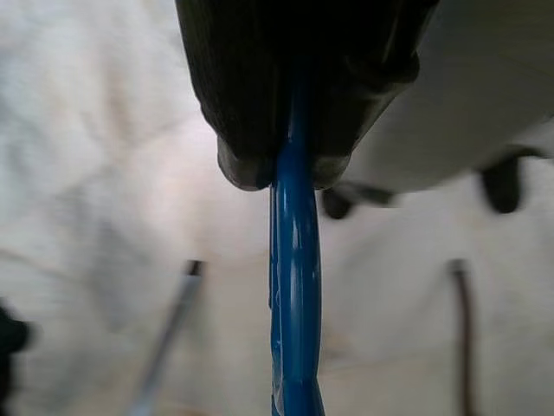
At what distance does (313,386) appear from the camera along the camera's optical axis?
0.241 ft

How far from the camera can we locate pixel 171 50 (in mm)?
617

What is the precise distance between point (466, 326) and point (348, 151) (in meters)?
0.611

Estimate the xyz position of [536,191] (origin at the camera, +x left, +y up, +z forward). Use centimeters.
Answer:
(-44.6, 3.5, 59.2)

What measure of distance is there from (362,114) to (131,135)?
0.625m

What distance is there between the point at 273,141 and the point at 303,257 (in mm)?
25

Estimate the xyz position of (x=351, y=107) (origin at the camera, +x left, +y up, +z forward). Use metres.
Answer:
(-0.014, 0.019, 0.065)

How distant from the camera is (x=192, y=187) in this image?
1.991 ft

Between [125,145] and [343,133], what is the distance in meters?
0.622

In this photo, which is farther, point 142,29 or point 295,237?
point 142,29

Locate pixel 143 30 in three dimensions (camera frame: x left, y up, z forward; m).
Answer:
(0.242, 0.326, 0.621)

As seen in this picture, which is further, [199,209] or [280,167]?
[199,209]

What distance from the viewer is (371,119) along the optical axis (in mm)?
69

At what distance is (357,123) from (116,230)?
2.035ft

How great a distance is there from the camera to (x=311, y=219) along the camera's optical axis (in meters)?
0.075

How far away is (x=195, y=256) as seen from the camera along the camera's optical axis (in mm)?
599

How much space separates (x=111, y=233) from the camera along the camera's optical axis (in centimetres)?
61.0

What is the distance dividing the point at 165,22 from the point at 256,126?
0.669 meters

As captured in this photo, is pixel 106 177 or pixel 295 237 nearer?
pixel 295 237

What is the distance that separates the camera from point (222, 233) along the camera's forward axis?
0.600m

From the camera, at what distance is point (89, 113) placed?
0.620 metres
